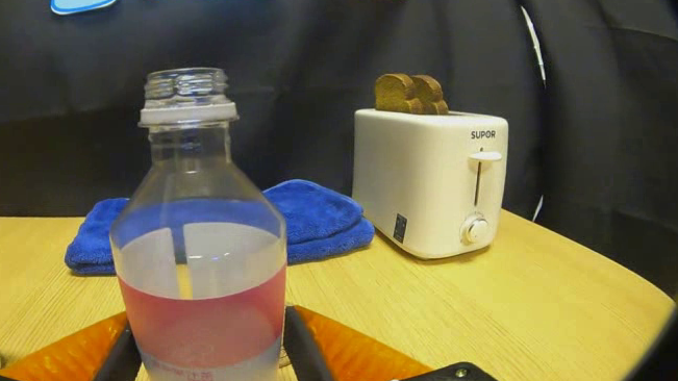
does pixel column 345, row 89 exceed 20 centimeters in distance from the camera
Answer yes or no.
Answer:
yes
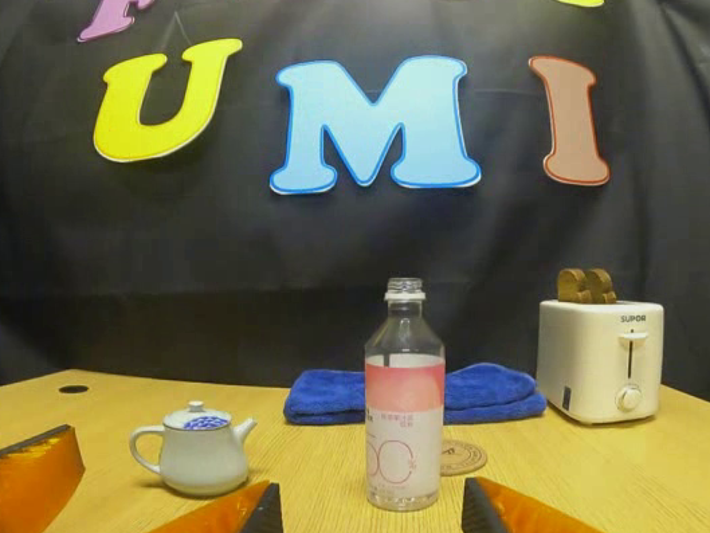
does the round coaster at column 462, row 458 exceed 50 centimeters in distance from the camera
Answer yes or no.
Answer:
no
